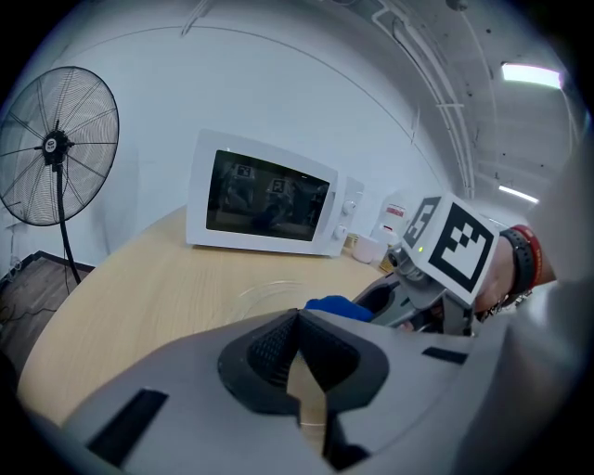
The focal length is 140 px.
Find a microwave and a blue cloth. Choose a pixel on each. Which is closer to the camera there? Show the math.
Microwave: at (256, 195), depth ≈ 29.2 cm
Blue cloth: at (332, 304), depth ≈ 14.4 cm
Comparison: 14.4 < 29.2
Closer to the camera: blue cloth
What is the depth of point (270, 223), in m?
0.33
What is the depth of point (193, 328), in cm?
12.7
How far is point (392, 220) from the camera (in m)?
1.43
